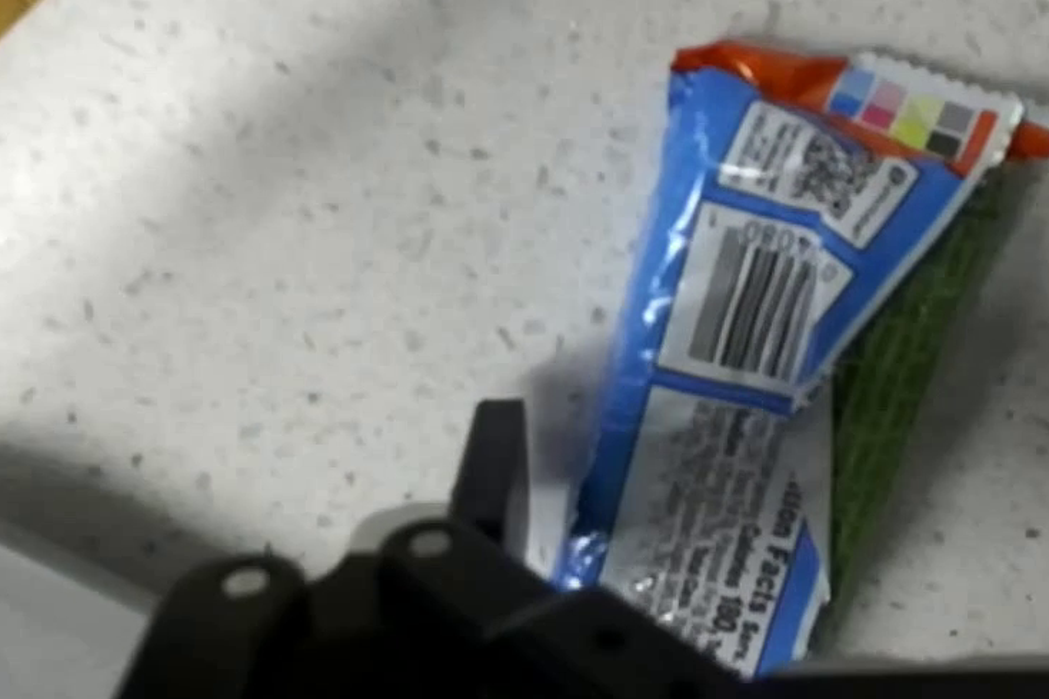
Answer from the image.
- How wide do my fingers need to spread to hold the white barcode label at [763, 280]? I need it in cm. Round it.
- approx. 2 centimetres
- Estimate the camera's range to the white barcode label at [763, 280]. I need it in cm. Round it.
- approx. 14 centimetres
